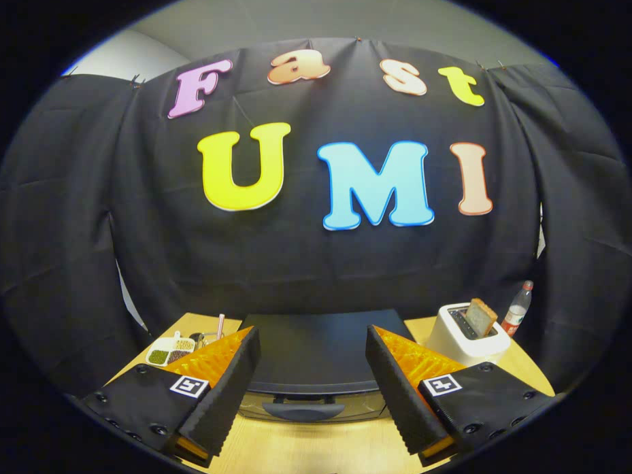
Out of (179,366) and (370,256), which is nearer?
(179,366)

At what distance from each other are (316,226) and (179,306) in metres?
0.676

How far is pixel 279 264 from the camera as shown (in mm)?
705

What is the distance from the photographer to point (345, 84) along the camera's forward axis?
1.914ft

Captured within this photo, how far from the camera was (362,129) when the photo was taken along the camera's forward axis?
620 millimetres

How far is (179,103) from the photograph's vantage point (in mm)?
596

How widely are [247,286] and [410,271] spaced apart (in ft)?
1.867

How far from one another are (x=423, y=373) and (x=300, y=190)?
0.644m

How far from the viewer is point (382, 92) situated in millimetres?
583

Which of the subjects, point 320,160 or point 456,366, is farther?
point 320,160

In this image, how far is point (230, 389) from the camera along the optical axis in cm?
7.3

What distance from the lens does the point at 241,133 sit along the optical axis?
63.3 cm

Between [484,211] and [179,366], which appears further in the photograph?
[484,211]

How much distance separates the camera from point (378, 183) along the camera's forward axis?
65.2 centimetres

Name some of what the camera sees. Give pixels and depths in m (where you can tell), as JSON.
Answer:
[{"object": "black cloth booth wall", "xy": [311, 257], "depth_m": 0.701}, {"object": "light wooden tabletop", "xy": [311, 447]}]

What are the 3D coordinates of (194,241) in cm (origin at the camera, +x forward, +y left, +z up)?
(69.1, 42.7, -1.5)

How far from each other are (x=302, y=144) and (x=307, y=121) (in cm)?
9.9

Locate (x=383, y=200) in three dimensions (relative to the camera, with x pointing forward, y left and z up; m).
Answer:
(0.661, -0.212, 0.131)
